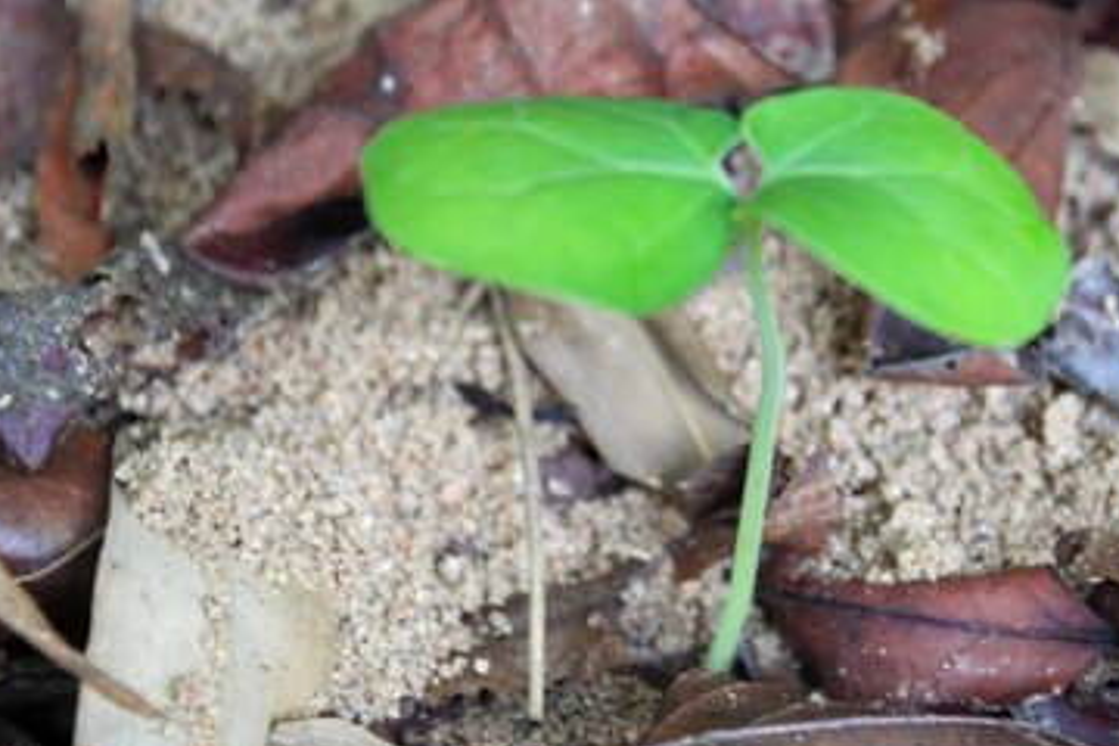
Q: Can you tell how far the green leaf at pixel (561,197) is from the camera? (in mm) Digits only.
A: 302
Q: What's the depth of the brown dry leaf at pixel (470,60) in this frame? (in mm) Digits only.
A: 356
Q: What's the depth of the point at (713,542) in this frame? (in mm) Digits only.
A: 337
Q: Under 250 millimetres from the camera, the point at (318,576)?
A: no
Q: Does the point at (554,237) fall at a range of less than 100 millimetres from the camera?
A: no
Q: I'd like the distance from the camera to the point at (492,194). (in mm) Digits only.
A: 301
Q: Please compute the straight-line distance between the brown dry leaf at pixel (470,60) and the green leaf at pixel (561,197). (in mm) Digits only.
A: 57
